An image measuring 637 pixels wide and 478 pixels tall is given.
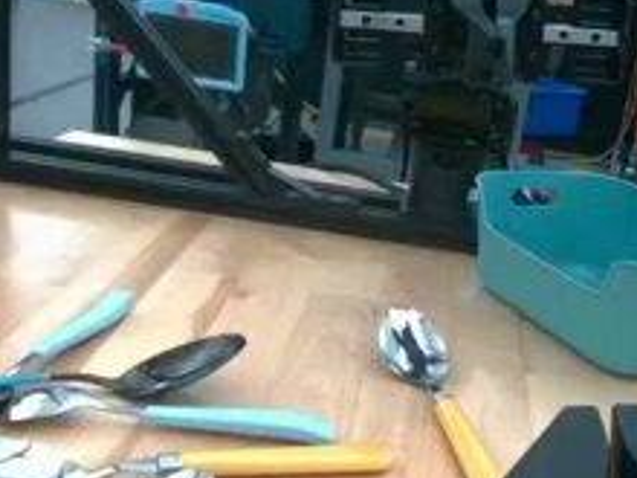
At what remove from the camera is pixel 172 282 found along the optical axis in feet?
2.067

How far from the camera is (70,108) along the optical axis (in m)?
3.598

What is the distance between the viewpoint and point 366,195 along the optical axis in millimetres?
805

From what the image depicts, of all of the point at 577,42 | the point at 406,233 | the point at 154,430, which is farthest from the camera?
the point at 406,233

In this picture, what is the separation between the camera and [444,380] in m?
0.526

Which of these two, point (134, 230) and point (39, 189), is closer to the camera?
point (134, 230)

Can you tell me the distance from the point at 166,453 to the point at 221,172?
420mm

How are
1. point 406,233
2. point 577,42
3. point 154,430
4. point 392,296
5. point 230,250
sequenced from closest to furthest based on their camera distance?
point 154,430
point 577,42
point 392,296
point 230,250
point 406,233

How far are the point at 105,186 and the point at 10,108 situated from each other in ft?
0.303

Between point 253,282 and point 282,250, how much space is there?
0.068 m

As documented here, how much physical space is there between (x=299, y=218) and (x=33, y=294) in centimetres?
23.7

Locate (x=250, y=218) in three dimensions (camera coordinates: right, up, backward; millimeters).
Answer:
(-49, 15, -770)

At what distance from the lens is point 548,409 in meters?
0.504

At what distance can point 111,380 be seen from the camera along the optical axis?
480mm

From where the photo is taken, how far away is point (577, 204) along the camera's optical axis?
70.0 cm

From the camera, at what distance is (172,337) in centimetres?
55.0

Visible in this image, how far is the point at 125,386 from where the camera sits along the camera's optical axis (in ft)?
1.553

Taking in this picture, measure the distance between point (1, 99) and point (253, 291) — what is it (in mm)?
281

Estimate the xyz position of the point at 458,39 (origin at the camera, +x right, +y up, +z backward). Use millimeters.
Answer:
(86, 121, -567)

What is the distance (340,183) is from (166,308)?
27.3cm

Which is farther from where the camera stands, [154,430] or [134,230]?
[134,230]

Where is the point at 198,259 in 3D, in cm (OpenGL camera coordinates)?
(-7.8, -1.4, -67.0)

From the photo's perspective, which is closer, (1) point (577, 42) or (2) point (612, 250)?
(1) point (577, 42)
